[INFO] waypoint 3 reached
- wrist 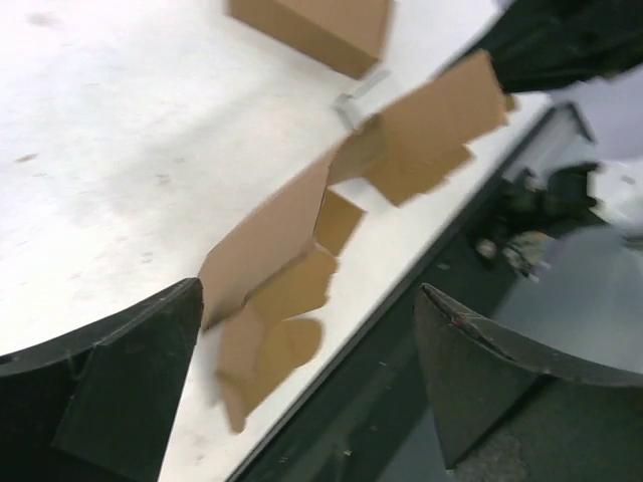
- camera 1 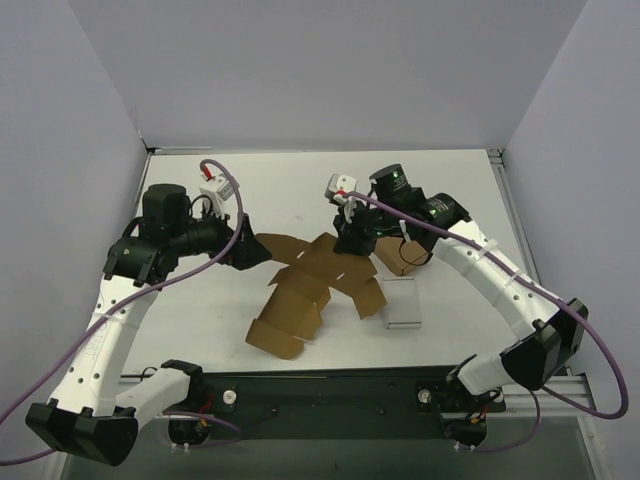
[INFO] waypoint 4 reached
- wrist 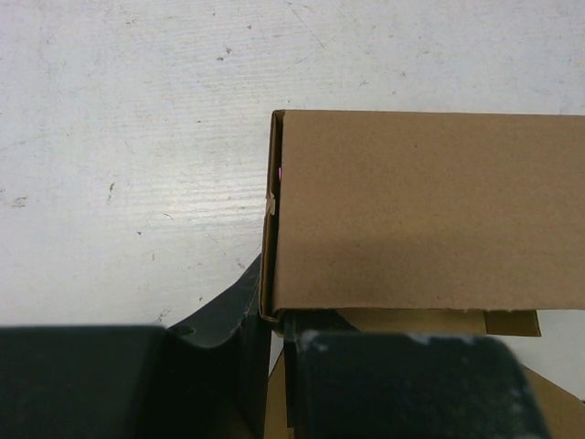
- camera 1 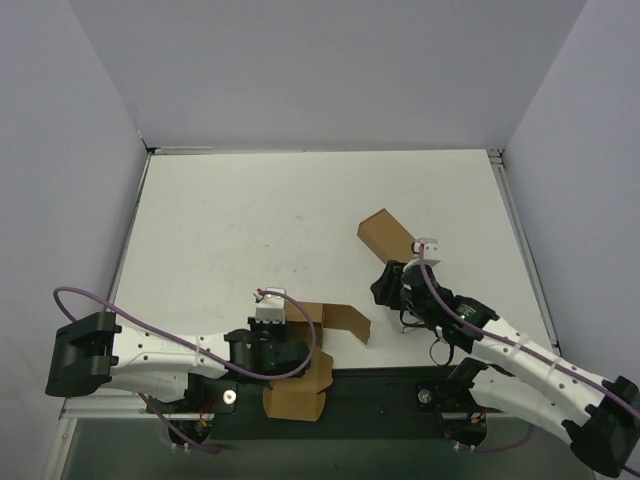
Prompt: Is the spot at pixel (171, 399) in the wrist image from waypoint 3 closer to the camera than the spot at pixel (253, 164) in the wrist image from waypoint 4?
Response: Yes.

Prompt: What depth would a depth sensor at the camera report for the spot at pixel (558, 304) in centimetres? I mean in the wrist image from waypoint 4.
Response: About 8.3 centimetres.

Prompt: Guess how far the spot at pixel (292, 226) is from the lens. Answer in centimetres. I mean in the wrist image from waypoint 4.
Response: About 9.2 centimetres.

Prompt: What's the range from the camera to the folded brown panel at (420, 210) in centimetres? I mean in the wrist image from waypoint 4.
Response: About 9.2 centimetres.

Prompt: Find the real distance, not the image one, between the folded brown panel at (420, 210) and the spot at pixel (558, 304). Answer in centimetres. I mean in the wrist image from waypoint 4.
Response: About 3.8 centimetres.

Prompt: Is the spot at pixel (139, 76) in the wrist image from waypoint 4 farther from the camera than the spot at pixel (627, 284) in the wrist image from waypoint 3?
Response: No.

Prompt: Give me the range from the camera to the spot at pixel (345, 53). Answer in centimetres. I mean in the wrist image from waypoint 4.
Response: About 21.3 centimetres.

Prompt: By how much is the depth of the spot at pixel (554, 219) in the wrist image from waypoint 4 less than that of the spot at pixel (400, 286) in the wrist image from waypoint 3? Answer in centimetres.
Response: 42.2 centimetres.

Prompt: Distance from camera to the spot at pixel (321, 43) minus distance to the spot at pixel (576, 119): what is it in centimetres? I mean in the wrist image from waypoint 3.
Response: About -28.5 centimetres.

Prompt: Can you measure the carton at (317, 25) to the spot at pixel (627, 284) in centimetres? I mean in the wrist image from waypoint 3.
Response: About 76.9 centimetres.

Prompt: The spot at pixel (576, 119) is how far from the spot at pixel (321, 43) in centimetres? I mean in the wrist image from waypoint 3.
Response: About 56.3 centimetres.

